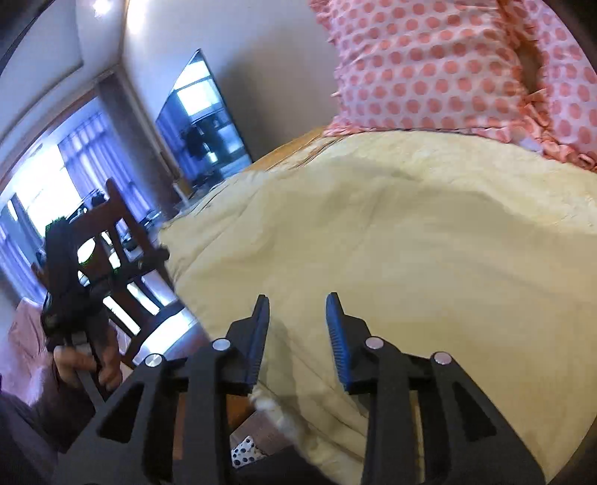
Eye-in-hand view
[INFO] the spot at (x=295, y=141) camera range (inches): 24.1
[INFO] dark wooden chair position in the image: (x=135, y=232)
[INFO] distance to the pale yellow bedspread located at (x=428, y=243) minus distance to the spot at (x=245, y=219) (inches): -4.8
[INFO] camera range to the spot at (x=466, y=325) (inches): 3.9
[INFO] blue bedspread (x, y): Not in the image.
